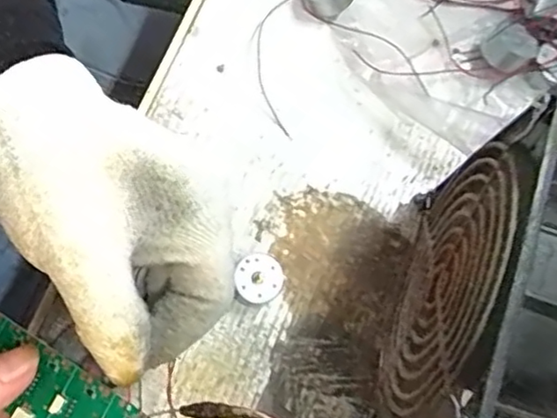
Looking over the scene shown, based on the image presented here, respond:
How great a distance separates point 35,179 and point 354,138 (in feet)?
0.588

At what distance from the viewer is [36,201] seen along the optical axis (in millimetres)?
198

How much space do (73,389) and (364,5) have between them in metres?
0.247

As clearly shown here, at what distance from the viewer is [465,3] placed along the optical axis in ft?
1.167

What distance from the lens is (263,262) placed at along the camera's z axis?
29.5 centimetres

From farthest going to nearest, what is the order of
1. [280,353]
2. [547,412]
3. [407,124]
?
[407,124]
[280,353]
[547,412]

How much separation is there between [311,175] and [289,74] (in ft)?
0.184

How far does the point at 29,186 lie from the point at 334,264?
0.531ft

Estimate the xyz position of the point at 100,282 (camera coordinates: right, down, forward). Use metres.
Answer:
(-0.058, 0.024, 0.199)

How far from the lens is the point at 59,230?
0.197 meters

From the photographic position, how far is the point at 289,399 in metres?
0.293

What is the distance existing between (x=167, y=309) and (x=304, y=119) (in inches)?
5.56

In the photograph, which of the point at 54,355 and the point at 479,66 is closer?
the point at 54,355

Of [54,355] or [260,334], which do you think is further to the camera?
[260,334]

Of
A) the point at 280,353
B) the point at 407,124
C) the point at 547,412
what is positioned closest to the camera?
the point at 547,412

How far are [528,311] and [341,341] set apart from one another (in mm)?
122

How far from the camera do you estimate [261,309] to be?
0.301m

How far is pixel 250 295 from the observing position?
290 mm

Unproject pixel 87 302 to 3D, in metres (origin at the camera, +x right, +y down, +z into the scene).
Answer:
(-0.063, 0.031, 0.197)

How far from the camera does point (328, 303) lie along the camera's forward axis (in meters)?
0.308

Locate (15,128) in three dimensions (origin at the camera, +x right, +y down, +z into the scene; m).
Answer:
(-0.090, -0.028, 0.204)

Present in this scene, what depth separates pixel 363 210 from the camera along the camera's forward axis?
321 millimetres

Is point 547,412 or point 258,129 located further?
point 258,129
